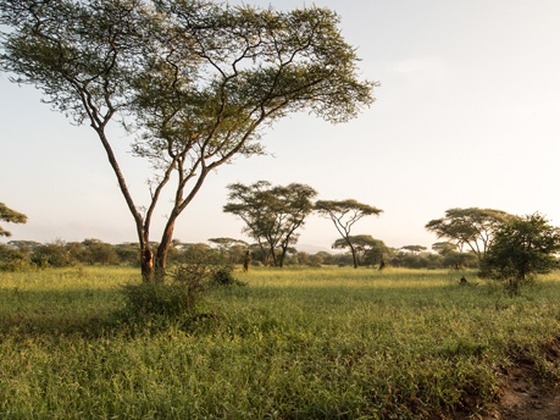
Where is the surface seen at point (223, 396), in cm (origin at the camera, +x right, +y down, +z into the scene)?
(-49, 172, 414)

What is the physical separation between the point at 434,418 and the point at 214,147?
13934 millimetres

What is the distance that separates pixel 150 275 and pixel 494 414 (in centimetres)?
1107

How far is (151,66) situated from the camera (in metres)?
15.4

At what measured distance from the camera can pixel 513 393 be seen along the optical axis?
15.5ft

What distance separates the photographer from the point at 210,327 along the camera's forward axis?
799cm

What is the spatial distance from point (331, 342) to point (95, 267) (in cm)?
2502

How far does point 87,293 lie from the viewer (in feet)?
45.7

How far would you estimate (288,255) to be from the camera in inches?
2150

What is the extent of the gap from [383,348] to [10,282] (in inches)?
569

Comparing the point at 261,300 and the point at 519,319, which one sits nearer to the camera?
the point at 519,319

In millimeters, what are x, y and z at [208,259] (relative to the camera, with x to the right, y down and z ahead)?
(-1461, 1063, 9657)

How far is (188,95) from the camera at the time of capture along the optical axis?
15.7 metres

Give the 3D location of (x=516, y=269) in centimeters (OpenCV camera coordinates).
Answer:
(855, 215, 1480)

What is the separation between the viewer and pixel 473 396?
178 inches

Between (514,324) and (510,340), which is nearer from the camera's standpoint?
(510,340)

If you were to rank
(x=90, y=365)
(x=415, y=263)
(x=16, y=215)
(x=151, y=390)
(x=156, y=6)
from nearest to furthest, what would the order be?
(x=151, y=390) < (x=90, y=365) < (x=156, y=6) < (x=16, y=215) < (x=415, y=263)

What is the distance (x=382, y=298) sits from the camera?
40.9 feet

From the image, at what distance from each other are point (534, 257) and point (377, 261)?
123ft

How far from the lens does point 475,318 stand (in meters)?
8.30

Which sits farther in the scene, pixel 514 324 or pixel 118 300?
pixel 118 300

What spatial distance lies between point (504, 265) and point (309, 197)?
25.4 m

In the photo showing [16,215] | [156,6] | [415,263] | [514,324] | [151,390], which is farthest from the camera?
[415,263]
